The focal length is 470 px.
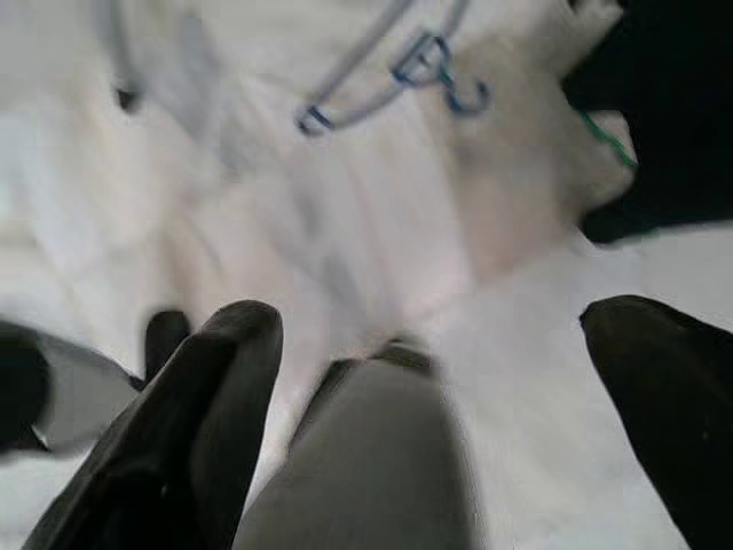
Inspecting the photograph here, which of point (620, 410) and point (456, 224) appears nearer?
point (620, 410)

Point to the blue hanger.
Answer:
(399, 77)

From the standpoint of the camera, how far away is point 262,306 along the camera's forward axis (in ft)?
0.330

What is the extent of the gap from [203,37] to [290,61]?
133mm

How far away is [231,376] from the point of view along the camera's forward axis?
0.071 meters

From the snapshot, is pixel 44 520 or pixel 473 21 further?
pixel 473 21

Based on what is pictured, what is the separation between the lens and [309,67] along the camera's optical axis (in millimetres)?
665

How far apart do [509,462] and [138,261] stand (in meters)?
0.594

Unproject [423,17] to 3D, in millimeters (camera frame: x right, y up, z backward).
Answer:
(90, 357, -662)

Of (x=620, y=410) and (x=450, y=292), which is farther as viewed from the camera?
(x=450, y=292)

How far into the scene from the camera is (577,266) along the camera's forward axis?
0.646 m

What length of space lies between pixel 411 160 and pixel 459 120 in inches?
3.53

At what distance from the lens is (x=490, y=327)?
644 mm

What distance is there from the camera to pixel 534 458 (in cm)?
63.4

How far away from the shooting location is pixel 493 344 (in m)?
0.643

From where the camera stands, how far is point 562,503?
2.071ft

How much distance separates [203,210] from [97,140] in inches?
7.32

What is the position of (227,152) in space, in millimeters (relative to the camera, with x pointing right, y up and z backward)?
(-192, 161, -662)
